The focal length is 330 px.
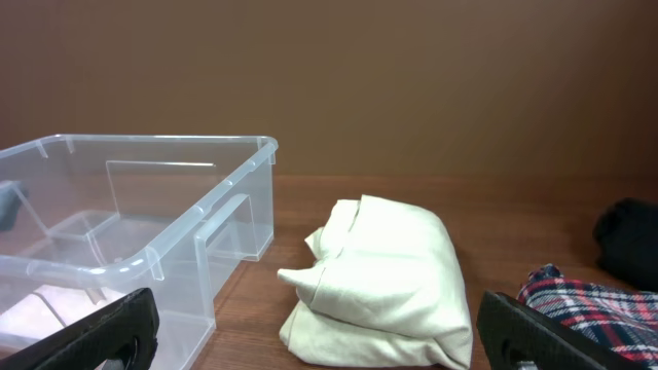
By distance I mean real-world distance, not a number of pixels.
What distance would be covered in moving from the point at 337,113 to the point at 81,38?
460 mm

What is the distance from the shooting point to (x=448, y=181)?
1.886 feet

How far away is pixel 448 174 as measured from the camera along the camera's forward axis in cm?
59.9

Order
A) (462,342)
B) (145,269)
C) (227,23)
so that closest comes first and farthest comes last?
1. (145,269)
2. (462,342)
3. (227,23)

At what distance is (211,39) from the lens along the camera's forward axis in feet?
1.777

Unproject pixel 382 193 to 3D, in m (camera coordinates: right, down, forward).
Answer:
(0.094, 0.017, 0.551)

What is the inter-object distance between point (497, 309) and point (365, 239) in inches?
10.05

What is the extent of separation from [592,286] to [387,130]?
0.372m

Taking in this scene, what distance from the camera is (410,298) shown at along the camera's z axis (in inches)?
10.24

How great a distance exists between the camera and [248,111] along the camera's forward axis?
1.946ft

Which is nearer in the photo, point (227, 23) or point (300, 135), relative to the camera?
point (227, 23)

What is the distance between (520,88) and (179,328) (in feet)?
1.821

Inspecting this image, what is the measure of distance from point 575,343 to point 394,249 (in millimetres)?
263

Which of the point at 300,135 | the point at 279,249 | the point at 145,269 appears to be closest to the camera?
the point at 145,269

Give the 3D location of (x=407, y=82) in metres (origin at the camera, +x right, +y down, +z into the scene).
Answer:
(0.131, -0.162, 0.534)

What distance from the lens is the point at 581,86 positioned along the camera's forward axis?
19.78 inches

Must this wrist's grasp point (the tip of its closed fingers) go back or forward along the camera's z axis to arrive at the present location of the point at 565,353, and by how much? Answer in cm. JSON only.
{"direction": "back", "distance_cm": 3.1}

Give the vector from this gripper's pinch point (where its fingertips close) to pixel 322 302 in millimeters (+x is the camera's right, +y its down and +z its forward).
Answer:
(-3, 61, 173)

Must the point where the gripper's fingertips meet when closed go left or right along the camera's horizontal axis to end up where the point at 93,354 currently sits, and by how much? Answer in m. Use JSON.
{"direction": "left", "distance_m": 0.048}

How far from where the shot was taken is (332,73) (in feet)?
1.779

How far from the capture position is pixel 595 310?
0.237 meters

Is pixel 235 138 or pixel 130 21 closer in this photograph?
pixel 235 138

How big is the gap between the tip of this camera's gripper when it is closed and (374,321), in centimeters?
18.6

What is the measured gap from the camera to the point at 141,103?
2.013 feet

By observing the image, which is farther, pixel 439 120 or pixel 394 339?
pixel 439 120

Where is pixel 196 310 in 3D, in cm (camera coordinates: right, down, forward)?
(-11.0, 10.9, 28.3)

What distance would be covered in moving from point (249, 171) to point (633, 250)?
39.8 centimetres
